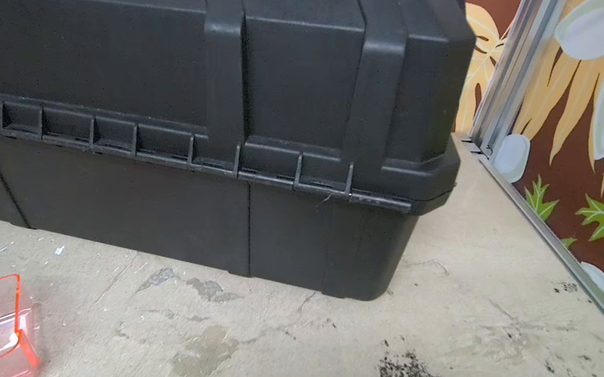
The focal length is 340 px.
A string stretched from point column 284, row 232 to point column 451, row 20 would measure 0.132 metres.
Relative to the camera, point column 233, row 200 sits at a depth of 0.203 metres.
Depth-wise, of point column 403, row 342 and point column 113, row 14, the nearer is point column 113, row 14.
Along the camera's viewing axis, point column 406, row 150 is 0.168 metres out.
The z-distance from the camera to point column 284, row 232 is 0.211 metres.
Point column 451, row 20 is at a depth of 0.152 metres.
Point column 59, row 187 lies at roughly 0.227 metres from the camera.
